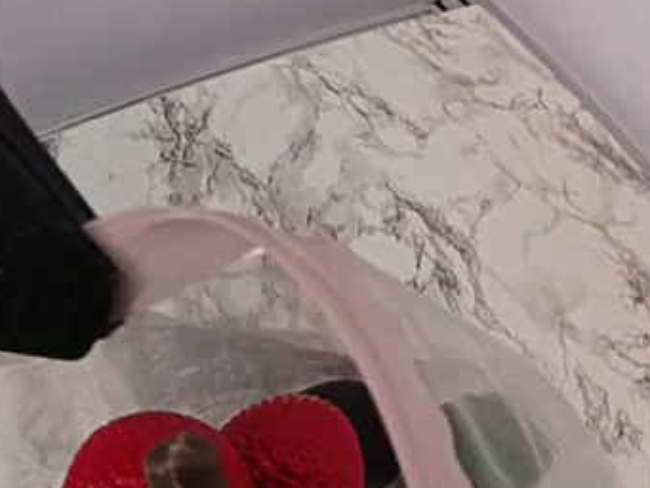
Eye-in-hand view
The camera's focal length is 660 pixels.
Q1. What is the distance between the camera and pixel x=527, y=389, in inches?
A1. Approx. 15.8 in.

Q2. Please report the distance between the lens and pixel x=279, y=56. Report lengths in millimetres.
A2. Approx. 647 mm.

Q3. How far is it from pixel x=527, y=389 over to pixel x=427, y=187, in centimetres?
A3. Approx. 18.6 cm.

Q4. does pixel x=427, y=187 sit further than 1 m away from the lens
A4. No.

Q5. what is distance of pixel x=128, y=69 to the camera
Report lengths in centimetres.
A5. Approx. 66.3 cm.

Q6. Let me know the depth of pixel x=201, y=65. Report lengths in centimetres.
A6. Approx. 67.2 cm.

